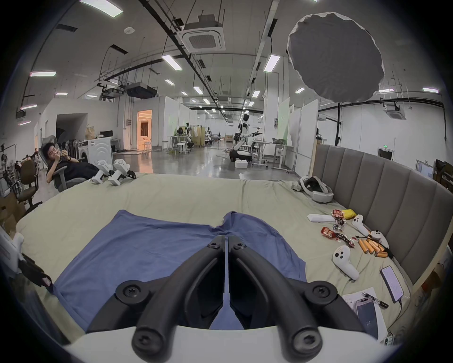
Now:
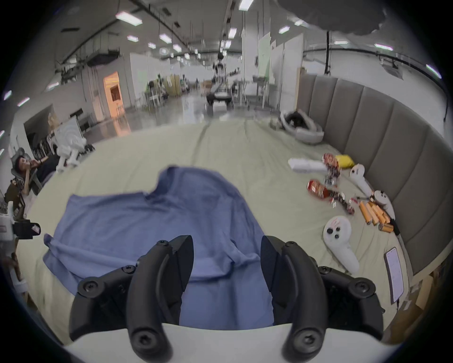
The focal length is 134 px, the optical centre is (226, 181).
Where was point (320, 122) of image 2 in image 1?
[330, 185]
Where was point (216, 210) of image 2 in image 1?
[266, 242]
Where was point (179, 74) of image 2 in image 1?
[205, 126]
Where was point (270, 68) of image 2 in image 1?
[288, 131]
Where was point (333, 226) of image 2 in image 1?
[338, 251]
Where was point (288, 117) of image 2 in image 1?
[306, 182]
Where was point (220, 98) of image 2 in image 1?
[242, 156]
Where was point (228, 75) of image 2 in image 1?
[250, 135]
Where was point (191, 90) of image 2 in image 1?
[213, 143]
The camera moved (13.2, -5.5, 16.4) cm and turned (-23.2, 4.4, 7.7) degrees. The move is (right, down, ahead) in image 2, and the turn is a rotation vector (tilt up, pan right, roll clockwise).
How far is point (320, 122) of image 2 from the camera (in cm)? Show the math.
Match in image 1: (330, 185)
Lens distortion: too large to triangulate
Depth by eye ≈ 55.7 cm
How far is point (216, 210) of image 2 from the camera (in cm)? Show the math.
Match in image 1: (266, 242)
Lens distortion: too large to triangulate
Depth by eye ≈ 29.1 cm
